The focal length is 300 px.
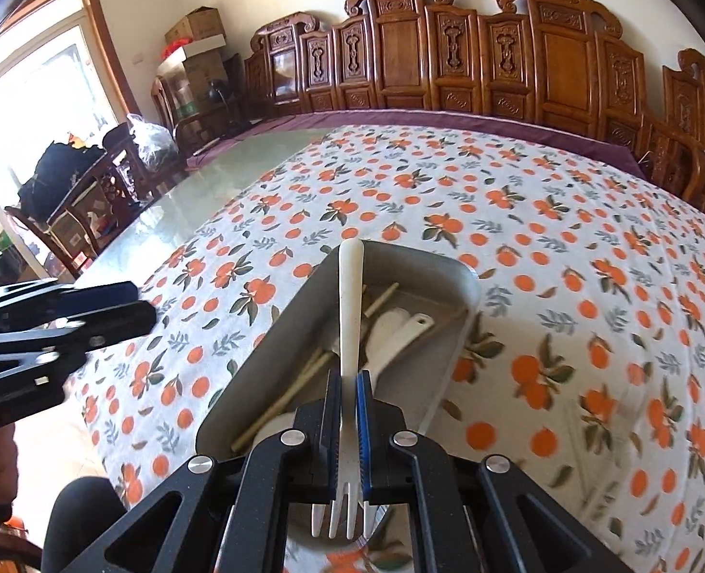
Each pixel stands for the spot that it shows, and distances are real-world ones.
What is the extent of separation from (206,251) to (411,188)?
309mm

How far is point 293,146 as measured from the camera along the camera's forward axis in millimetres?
648

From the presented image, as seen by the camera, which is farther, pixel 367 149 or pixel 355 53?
pixel 355 53

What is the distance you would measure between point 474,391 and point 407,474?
0.484 feet

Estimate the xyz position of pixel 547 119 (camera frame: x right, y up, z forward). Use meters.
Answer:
(0.752, 0.664, 0.830)

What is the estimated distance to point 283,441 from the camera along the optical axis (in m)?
0.075

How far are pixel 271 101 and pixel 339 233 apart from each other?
1660 mm

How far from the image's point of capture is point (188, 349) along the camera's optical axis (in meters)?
0.274

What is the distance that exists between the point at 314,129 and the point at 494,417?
0.777m

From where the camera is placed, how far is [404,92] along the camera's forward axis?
3.652ft

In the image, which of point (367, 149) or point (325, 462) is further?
point (367, 149)

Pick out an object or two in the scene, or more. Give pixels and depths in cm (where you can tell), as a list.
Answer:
- grey metal tray (412,369): 21.4 cm
- white plastic fork (349,320)

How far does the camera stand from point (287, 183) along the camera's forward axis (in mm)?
497

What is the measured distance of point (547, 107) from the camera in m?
0.803

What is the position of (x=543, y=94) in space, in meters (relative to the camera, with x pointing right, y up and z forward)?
(0.730, 0.755, 0.781)

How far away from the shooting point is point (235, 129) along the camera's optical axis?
1.489m

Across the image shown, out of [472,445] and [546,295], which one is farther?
[546,295]

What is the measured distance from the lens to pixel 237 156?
0.719 metres
